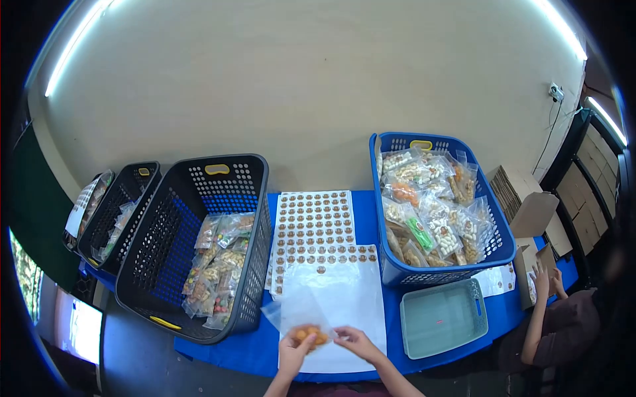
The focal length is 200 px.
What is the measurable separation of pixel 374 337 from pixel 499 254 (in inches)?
18.97

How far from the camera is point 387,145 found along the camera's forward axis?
74.6 centimetres

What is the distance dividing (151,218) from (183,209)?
184mm

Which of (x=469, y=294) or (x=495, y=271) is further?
(x=495, y=271)

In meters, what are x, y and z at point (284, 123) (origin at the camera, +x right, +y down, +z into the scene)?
(-0.140, -0.301, 0.733)

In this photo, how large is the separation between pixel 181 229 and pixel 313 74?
2.829 feet

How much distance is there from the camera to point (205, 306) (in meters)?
0.557

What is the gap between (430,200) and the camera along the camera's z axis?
0.610 meters

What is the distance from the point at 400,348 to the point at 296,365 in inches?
16.11

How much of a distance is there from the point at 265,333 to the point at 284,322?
0.098 metres

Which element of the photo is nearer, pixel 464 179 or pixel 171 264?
pixel 171 264

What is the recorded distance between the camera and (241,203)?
2.499 feet

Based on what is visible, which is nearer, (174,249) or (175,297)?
(175,297)

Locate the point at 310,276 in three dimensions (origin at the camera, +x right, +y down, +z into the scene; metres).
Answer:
(-0.040, 0.269, 0.699)

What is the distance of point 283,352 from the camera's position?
31.5 centimetres

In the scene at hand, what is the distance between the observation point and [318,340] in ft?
1.151

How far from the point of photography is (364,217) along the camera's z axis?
2.804 feet

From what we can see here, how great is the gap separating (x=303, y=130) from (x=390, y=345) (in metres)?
0.874

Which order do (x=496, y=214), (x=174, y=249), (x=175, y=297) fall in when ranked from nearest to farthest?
(x=496, y=214) < (x=175, y=297) < (x=174, y=249)

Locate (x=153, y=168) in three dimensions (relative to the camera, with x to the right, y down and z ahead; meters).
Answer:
(-0.792, -0.158, 0.703)

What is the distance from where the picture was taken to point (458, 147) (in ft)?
2.260

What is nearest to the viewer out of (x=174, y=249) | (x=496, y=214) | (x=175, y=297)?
(x=496, y=214)

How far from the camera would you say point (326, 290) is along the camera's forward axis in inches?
26.01
